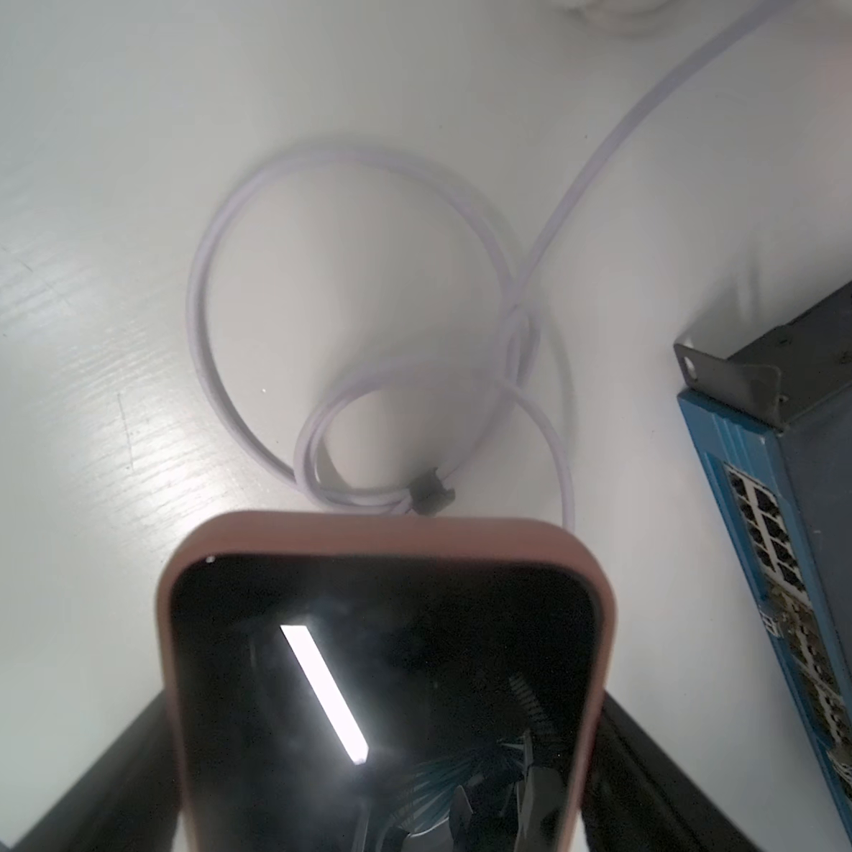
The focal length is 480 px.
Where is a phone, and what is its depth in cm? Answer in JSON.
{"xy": [386, 657], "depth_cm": 7.8}
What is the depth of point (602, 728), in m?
0.081
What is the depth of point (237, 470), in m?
0.187
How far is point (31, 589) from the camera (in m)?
0.195
